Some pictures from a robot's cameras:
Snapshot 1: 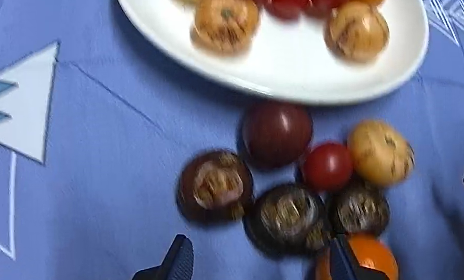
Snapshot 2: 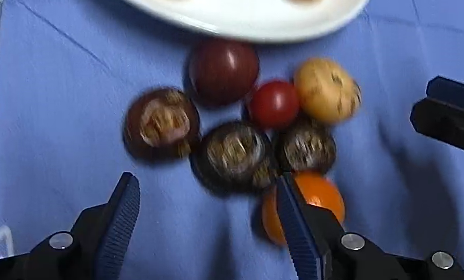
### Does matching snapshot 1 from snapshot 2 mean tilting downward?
no

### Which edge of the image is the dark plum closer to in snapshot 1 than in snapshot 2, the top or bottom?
bottom

